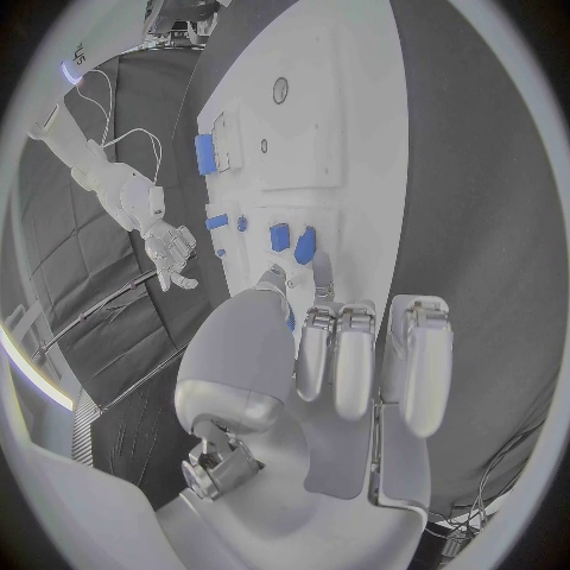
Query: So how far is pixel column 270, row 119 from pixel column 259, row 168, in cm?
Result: 4.7
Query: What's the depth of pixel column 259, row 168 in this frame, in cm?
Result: 16.7
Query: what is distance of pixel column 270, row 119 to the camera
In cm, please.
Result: 13.2
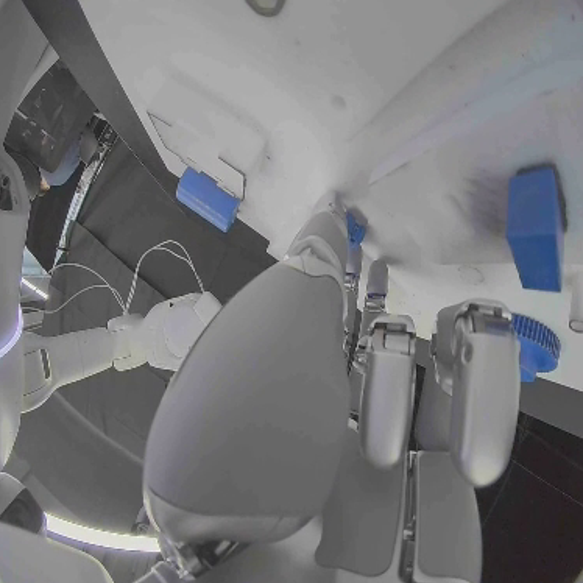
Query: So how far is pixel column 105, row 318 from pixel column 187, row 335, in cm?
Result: 105.4
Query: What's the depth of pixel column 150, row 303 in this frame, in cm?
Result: 105.7
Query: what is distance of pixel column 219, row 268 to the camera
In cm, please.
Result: 109.7
